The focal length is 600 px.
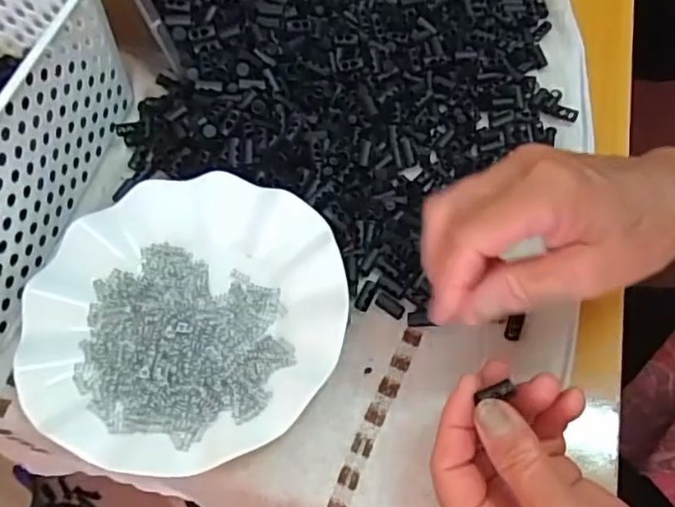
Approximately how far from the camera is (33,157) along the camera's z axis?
358mm

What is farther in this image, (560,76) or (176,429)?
(560,76)

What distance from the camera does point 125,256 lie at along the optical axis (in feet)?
1.275

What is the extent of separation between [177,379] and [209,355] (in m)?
0.021

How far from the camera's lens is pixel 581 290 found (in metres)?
0.268

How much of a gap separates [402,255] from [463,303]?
0.098 m

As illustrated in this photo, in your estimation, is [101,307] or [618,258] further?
[101,307]

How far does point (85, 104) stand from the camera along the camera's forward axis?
1.312 feet

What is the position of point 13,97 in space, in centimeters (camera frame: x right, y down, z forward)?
(-17.3, -8.3, 33.2)

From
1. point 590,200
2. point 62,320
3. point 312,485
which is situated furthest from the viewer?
point 62,320

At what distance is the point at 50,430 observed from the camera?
0.322 metres

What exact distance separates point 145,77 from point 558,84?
31.4cm

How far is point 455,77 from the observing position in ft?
1.457

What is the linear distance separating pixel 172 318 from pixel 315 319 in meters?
0.086

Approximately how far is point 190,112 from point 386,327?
19.9cm

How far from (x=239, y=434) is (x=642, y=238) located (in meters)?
0.219

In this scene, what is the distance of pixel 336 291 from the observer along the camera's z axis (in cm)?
35.7

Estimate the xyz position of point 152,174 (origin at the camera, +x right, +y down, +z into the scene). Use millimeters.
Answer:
(-127, -54, 421)

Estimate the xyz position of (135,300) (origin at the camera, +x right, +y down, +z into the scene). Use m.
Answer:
(-0.122, 0.029, 0.372)

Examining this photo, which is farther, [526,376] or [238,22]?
[238,22]

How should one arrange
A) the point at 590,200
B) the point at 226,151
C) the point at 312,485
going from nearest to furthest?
the point at 590,200 < the point at 312,485 < the point at 226,151

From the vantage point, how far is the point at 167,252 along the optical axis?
1.283ft

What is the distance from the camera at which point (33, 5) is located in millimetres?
432
